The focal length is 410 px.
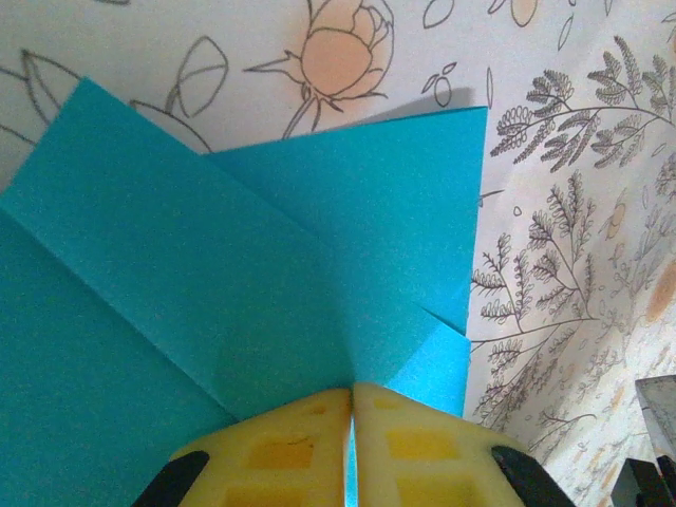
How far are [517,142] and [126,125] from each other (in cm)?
8.6

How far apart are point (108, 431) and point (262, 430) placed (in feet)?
0.078

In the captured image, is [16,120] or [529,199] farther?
[529,199]

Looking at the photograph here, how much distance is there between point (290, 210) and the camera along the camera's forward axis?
0.223ft

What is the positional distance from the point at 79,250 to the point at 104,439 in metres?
0.031

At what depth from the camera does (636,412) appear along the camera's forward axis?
0.279m

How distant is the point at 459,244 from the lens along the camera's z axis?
0.097 m

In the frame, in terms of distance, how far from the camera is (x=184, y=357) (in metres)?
0.065

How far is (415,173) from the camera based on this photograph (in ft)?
0.266

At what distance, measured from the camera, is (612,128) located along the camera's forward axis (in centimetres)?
12.6

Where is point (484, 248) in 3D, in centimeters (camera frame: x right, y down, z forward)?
(3.7, -0.1, 10.6)

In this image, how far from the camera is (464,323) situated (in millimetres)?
108

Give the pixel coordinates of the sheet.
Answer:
(265,275)

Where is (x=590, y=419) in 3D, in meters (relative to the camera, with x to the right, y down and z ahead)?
(0.134, 0.089, 0.219)

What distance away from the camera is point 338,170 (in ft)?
0.232

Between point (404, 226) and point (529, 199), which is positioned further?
point (529, 199)

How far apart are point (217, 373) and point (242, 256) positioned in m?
0.021

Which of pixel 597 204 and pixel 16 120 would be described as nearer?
pixel 16 120
